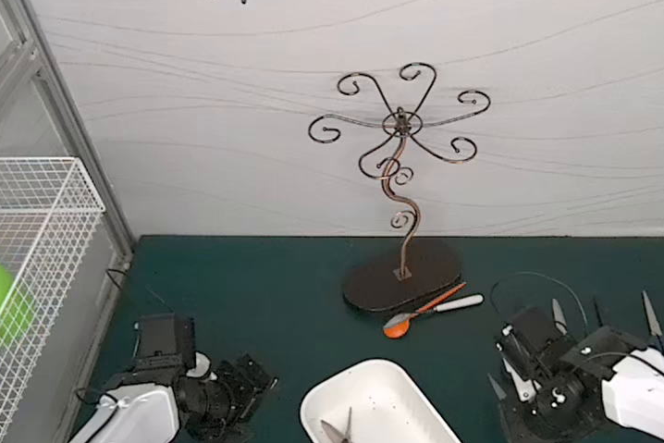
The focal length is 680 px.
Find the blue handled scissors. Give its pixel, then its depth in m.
(655, 326), 1.115 m
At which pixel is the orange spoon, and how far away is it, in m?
(396, 326), 1.108 m
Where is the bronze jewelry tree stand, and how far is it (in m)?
(411, 276), 1.165 m
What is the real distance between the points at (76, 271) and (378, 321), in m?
0.487
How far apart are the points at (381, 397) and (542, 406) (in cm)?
35.5
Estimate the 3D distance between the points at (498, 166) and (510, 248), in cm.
15.1
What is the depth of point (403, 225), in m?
1.075
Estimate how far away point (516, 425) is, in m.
0.791
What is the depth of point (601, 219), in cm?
122.7
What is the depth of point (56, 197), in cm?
72.5
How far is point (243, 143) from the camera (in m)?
1.068
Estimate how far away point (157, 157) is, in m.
1.119
